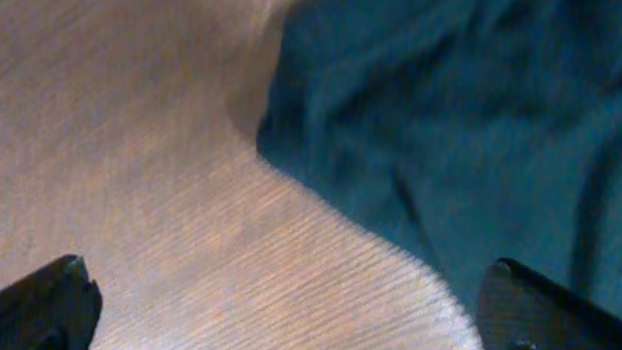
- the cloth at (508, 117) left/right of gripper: Right
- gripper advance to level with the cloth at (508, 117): 0.074 m
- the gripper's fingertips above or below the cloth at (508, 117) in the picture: Below
